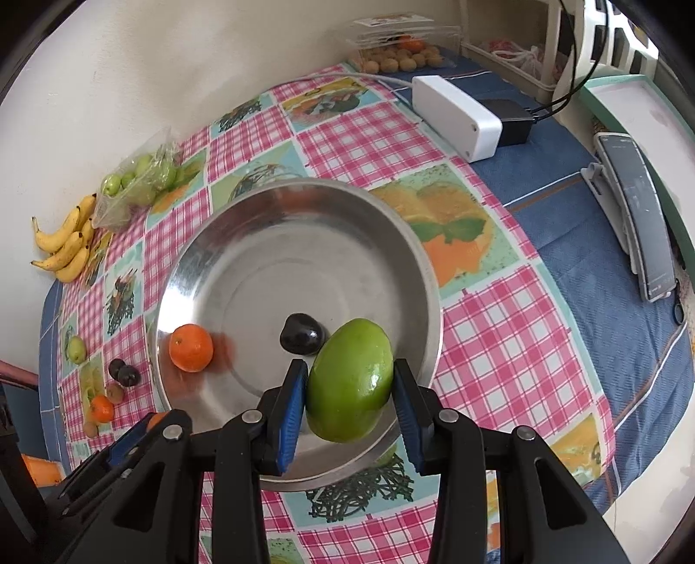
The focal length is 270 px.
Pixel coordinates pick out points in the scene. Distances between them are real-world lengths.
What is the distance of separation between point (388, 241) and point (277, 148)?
0.20 meters

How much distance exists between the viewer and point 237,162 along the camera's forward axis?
11.10 inches

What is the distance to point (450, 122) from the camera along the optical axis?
0.20 m

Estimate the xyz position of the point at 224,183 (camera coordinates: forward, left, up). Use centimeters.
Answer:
(27.5, 14.6, 13.8)

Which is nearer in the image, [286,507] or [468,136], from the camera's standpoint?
[286,507]

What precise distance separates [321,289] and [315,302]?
0.036 feet

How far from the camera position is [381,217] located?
6.99 inches

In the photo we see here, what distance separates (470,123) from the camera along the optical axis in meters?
0.18

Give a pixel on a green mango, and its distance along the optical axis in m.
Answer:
(350,378), 0.102 m

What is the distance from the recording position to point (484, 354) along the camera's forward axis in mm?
161

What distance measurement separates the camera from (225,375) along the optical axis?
20.1 cm

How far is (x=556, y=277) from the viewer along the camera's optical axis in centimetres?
16.1

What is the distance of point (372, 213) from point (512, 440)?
6.44 inches

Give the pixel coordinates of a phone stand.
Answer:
(614,204)

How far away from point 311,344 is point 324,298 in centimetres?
4.1

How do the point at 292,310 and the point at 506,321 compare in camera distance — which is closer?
the point at 506,321

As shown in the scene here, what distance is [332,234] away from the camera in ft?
0.70

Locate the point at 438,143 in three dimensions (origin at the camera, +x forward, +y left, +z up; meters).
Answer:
(0.226, -0.093, 0.157)

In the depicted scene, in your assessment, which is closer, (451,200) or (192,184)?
(451,200)
